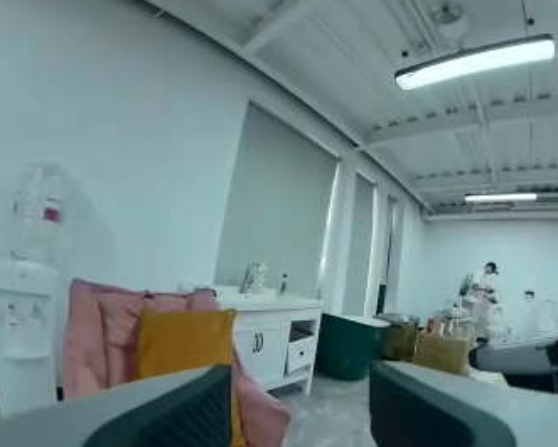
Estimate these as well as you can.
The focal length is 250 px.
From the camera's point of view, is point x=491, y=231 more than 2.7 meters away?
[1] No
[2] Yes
[2]
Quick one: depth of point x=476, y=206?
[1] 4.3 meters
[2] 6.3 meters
[1]
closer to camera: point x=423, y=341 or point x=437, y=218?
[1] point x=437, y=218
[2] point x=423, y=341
[2]
